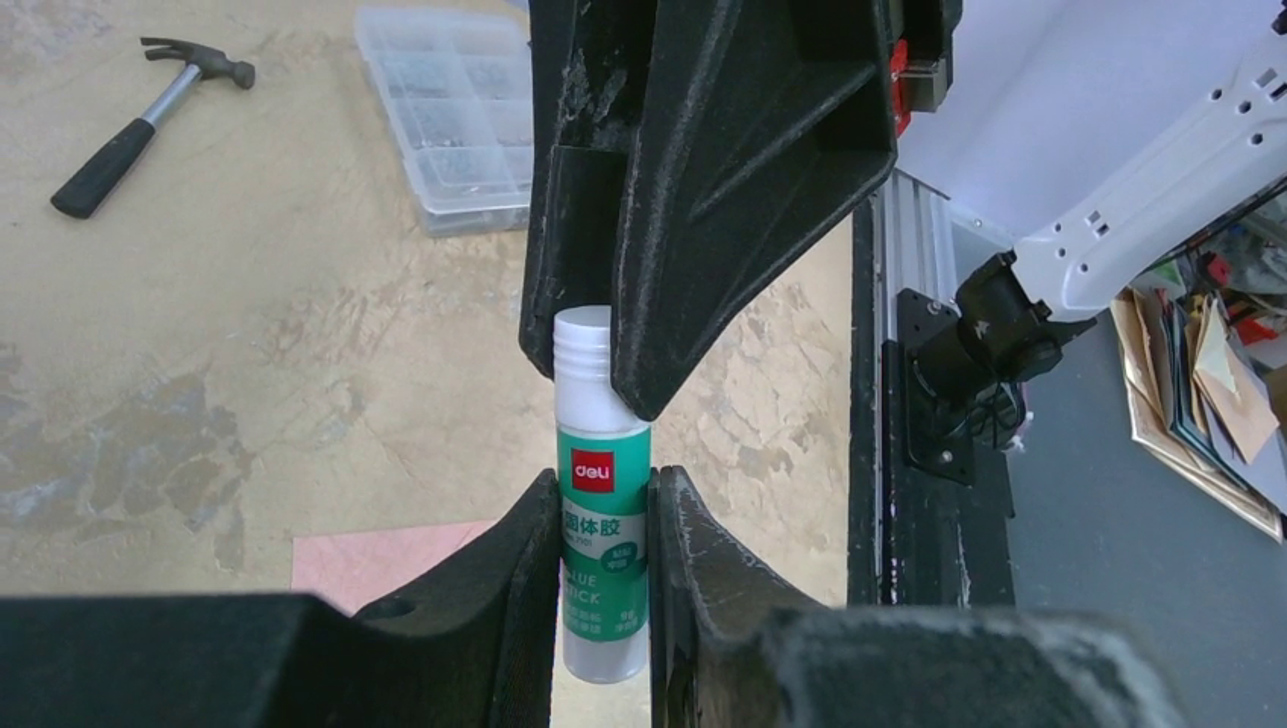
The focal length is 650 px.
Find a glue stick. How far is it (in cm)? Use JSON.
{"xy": [604, 436], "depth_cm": 12.5}
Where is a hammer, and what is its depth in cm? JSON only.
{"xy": [91, 182], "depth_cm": 38.6}
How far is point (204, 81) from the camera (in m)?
0.465
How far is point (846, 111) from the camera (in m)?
0.130
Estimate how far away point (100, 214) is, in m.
0.388
